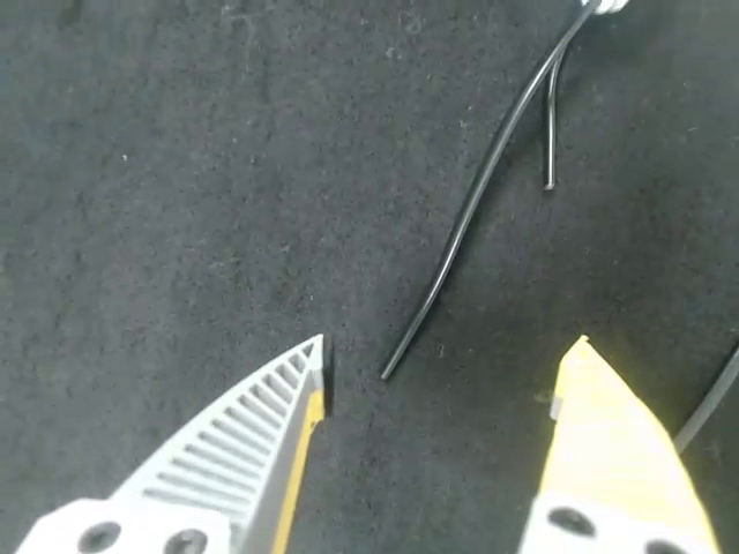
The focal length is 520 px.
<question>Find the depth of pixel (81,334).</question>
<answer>~169 mm</answer>
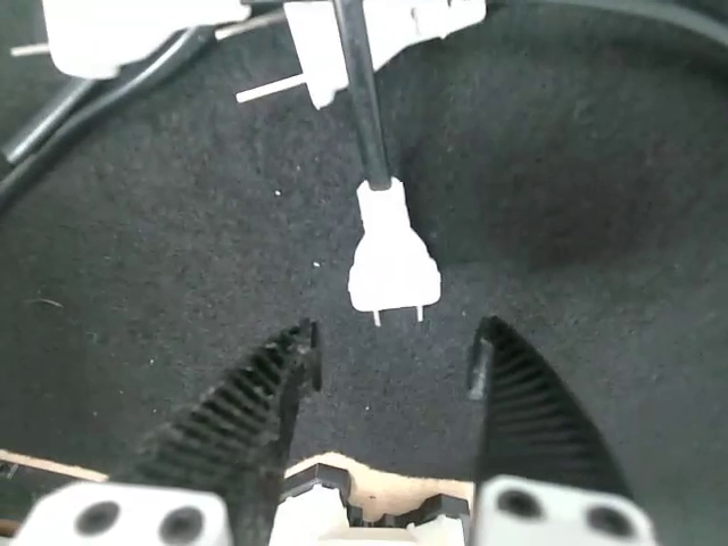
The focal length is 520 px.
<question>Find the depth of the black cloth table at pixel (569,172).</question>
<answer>~126 mm</answer>
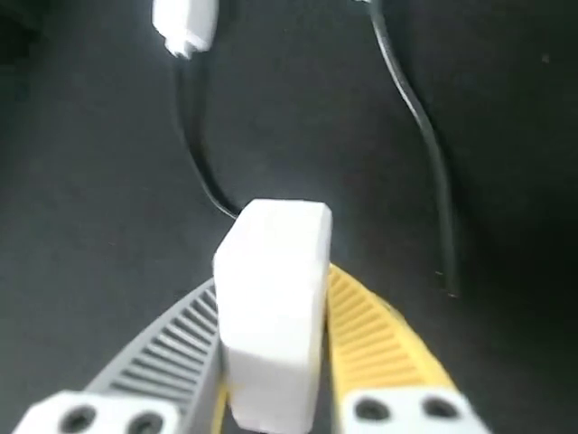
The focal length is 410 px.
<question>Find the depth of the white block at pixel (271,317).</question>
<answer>~94 mm</answer>
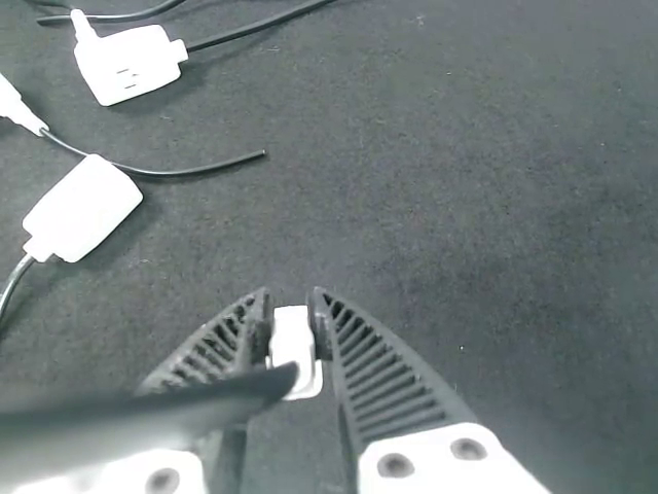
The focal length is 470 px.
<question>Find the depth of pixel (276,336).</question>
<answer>~125 mm</answer>
